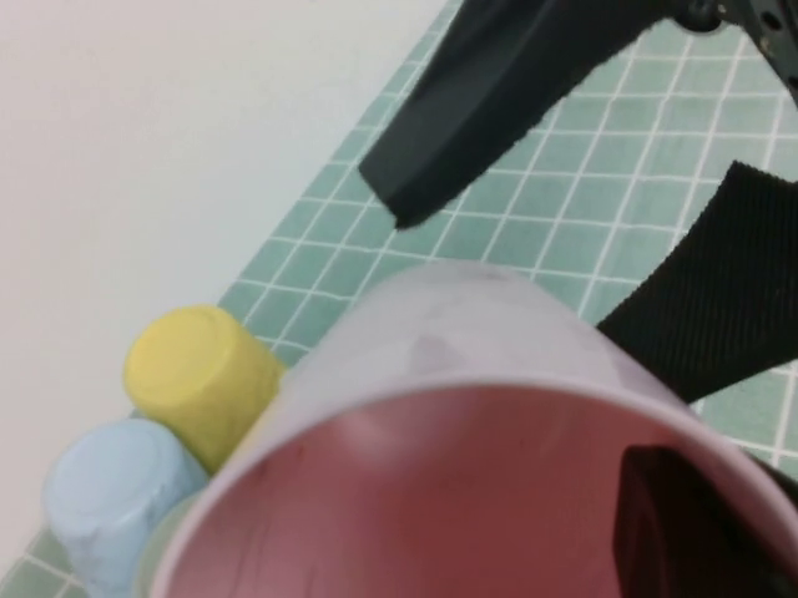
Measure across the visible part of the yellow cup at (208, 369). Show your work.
Physical span ≈ 5.6 cm
Edges: (161, 422), (244, 329)
Span in the image = √((244 - 161)² + (422 - 329)²) = 125 px
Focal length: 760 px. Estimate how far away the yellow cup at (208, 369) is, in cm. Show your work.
Distance = focal length · physical span / span in the image = 760 · 5.6 / 125 = 34.0 cm
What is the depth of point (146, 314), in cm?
53.4
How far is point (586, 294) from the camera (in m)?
0.466
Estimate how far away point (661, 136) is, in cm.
54.7
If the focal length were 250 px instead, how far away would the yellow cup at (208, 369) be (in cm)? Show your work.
Distance = focal length · physical span / span in the image = 250 · 5.6 / 125 = 11.2 cm
